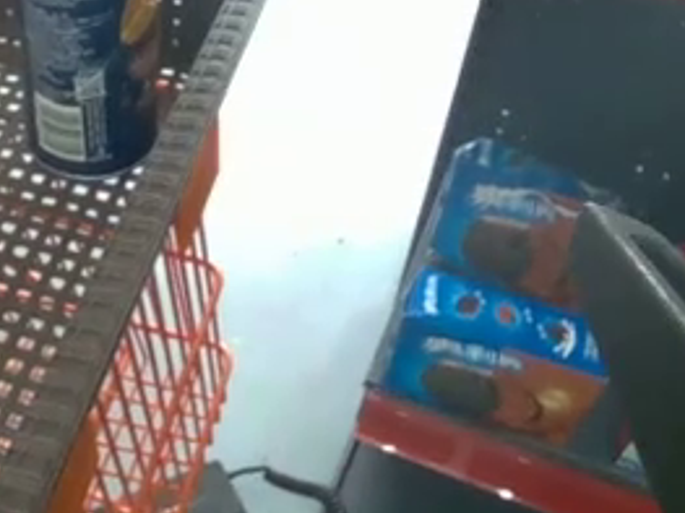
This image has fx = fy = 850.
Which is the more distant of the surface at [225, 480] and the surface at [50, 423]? The surface at [225, 480]
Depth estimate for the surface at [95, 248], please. 0.361 m
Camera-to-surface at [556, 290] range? 0.748 m
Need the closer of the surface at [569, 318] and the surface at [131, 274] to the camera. The surface at [131, 274]
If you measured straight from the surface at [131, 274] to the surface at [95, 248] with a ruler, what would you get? 0.108 m
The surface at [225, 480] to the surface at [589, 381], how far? 0.644 m
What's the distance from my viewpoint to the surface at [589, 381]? 0.628 m
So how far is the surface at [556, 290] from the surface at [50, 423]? 0.580 m
